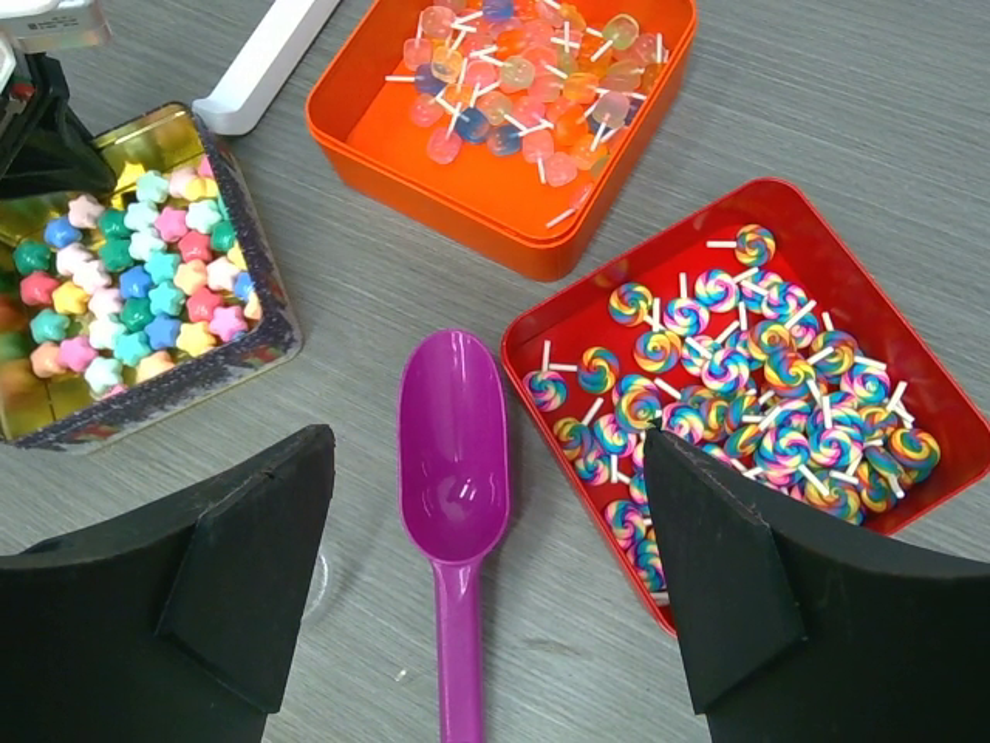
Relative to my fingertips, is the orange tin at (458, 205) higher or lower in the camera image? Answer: higher
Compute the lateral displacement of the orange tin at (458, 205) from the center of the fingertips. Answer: left 0.020 meters
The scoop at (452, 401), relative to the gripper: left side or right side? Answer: left
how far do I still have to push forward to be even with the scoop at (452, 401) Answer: roughly 0.117 meters
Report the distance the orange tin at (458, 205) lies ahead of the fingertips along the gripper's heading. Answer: roughly 0.206 meters
